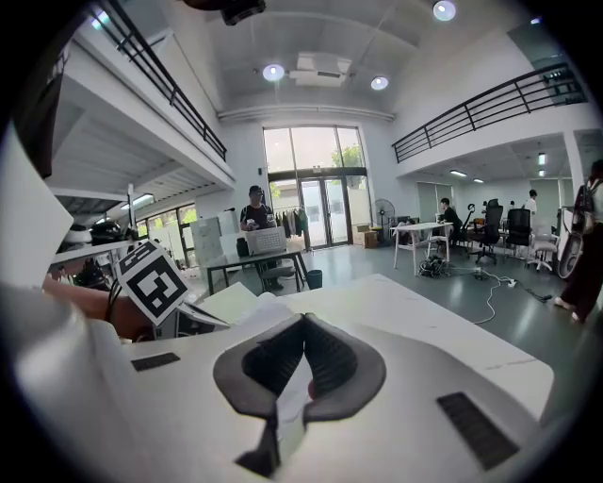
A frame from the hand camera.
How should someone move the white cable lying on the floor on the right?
Lift it gently, without yanking it

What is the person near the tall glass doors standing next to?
A table with a light-coloured crate on it

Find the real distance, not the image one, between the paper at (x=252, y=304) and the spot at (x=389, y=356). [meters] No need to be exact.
0.4 m.

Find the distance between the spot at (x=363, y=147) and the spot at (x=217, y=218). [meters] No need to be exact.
5.9 m.

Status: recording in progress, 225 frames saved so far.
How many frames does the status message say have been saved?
The status message says 225 frames have been saved.

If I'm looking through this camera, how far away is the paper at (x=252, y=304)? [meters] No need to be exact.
0.4 m.

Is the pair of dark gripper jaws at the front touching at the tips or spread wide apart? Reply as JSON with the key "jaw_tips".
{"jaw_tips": "touching"}

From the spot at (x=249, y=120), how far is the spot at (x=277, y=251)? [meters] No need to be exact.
5.2 m.

